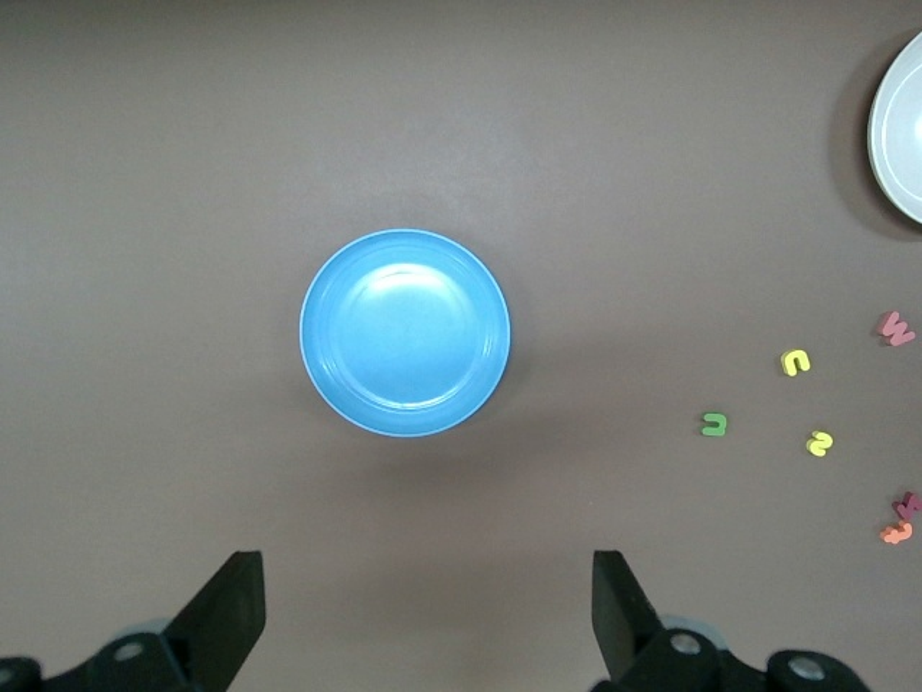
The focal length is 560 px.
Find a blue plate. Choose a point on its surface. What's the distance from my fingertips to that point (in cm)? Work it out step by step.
Where the fingertips would meet: at (430, 563), depth ~ 16.4 cm
Blue plate: at (405, 316), depth ~ 54.3 cm
Ahead = object depth - fingertip depth = 54.3 - 16.4 = 37.9 cm
Right of the fingertips ~ -4.8 cm
Down from the fingertips ~ -9.7 cm
Straight-line distance = sqrt(ahead**2 + right**2 + down**2) = sqrt(37.9**2 + (-4.8)**2 + (-9.7)**2) = 39.4 cm
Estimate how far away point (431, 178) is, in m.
0.527
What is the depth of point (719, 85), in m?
0.519
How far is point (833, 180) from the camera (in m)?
0.536
